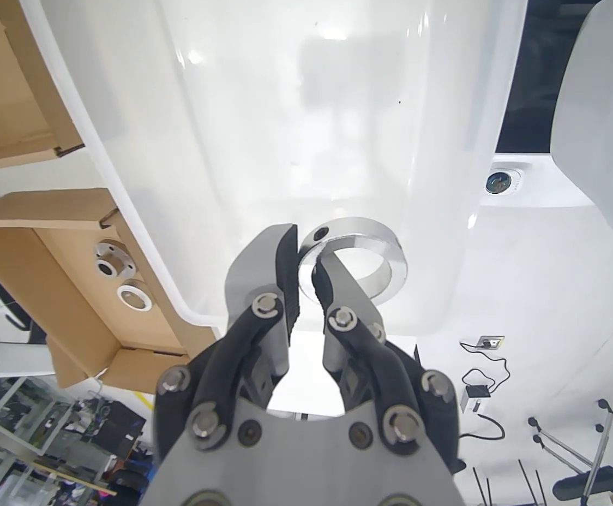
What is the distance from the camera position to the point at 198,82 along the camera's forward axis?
0.190 meters

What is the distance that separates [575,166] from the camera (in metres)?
0.206

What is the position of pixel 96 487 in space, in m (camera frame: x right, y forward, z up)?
(-2.377, 2.642, -2.645)

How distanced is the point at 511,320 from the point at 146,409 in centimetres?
346.2

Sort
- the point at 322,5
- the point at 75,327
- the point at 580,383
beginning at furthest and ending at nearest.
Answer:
the point at 580,383, the point at 75,327, the point at 322,5

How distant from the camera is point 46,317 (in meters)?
0.345

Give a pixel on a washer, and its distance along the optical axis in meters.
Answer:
[134,297], 0.357 meters

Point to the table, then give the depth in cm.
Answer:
[290, 95], 18.8 cm

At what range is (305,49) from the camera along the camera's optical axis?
169mm

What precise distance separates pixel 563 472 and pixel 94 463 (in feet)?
16.451

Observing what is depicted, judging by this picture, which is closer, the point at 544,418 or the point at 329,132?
the point at 329,132

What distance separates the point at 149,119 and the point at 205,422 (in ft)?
0.799

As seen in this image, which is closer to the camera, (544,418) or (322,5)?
(322,5)

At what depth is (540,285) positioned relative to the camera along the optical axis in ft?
3.342

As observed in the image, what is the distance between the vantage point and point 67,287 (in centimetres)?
36.4

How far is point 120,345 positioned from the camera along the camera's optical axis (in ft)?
1.504

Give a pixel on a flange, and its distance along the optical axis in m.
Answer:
[109,266], 0.296 m

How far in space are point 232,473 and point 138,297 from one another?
1.239ft

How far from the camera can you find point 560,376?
4.609ft

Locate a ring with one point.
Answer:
[362,255]

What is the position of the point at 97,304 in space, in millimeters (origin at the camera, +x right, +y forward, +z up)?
(-329, 393, -81)
